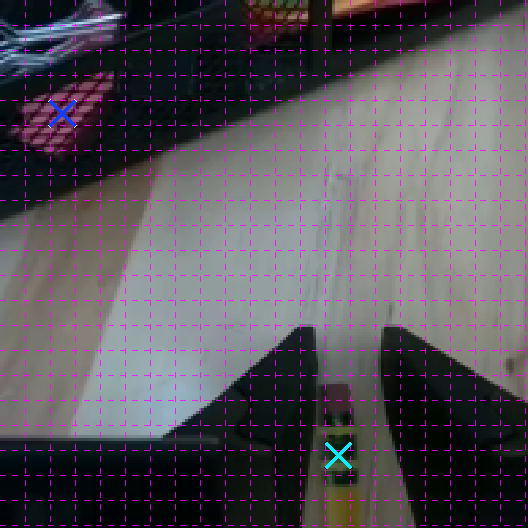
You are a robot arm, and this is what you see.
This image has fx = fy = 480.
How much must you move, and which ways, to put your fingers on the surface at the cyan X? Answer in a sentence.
Travel 0.3 cm to the left, 1.7 cm down and 1.4 cm back.
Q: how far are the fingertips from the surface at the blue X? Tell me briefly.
9.0 cm, roughly.
